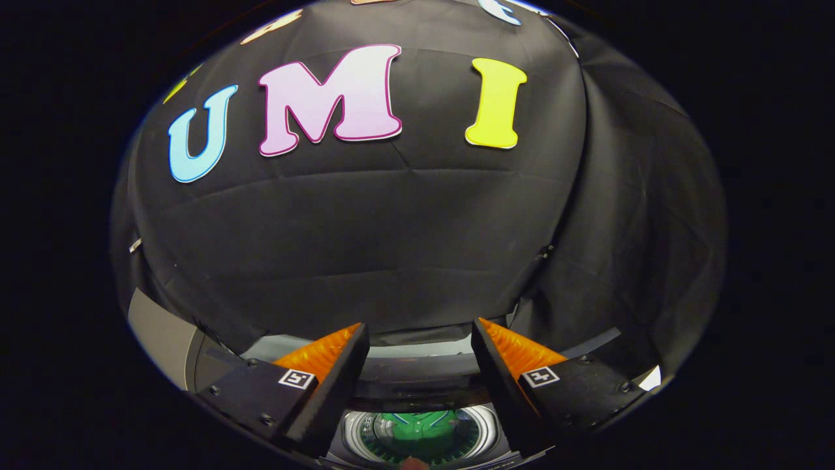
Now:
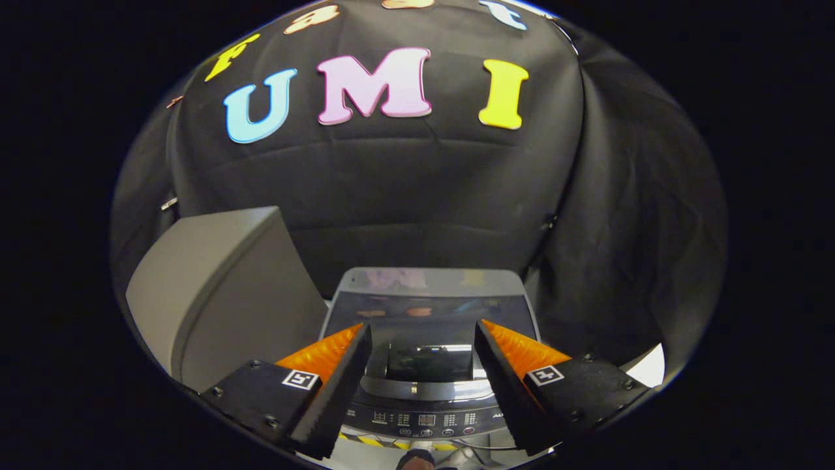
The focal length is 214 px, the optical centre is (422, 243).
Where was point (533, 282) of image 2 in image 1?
[525, 313]
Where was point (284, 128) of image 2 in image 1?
[224, 163]
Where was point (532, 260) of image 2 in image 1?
[524, 291]
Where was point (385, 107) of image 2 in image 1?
[339, 128]
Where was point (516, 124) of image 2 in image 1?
[512, 142]
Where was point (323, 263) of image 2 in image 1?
[293, 315]
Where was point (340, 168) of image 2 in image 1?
[292, 212]
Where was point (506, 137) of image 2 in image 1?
[498, 160]
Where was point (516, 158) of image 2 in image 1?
[510, 186]
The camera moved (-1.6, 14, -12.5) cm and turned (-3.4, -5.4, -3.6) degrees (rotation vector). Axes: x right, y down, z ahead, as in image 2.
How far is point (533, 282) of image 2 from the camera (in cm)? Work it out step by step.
Same point in image 1: (525, 313)
Lens distortion: too large to triangulate
Depth ≈ 98.3 cm
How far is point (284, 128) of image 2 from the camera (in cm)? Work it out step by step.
Same point in image 1: (224, 163)
Lens distortion: too large to triangulate
Depth ≈ 49.6 cm
